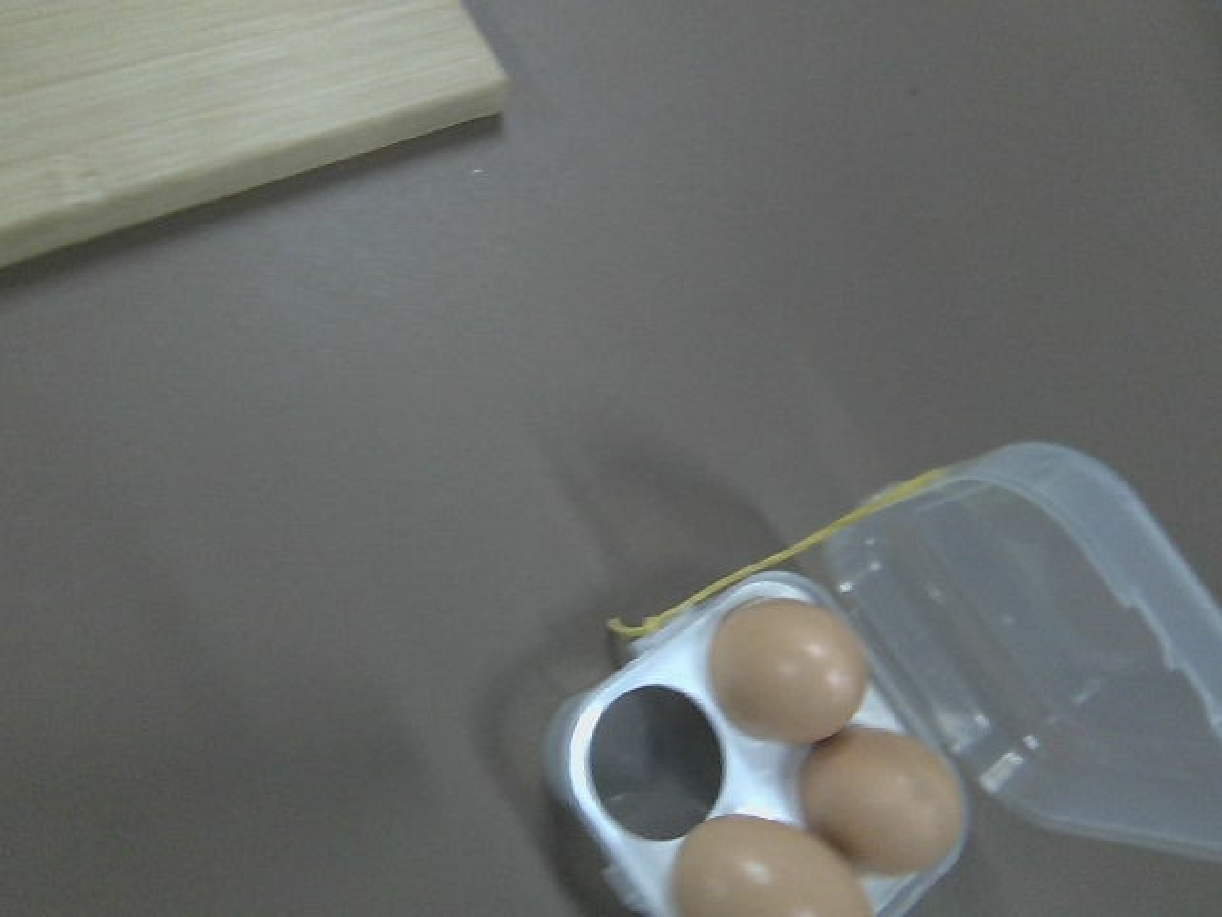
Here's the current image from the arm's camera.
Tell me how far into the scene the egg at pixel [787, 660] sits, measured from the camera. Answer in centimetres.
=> Approximately 23.4 centimetres.
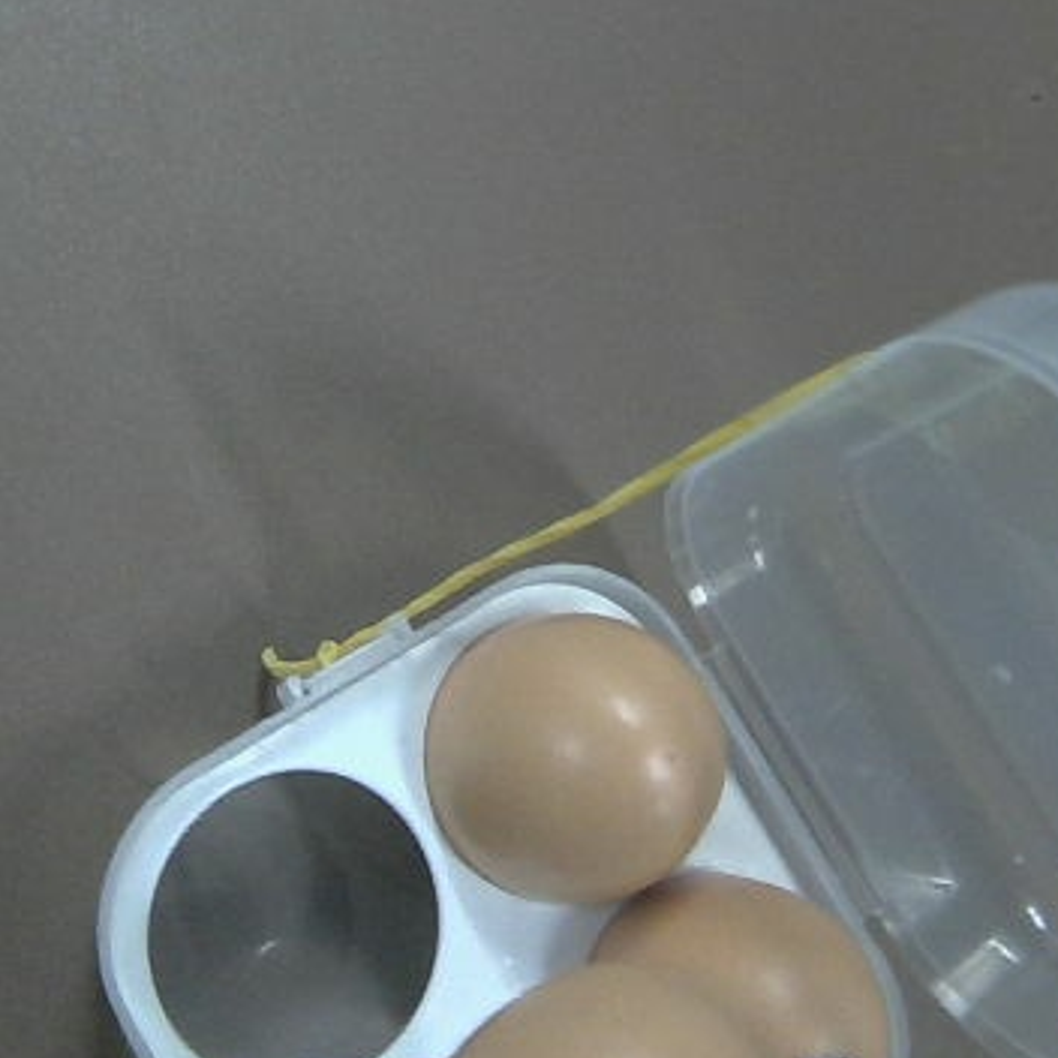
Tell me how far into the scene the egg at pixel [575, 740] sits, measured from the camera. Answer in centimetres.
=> Approximately 19.2 centimetres.
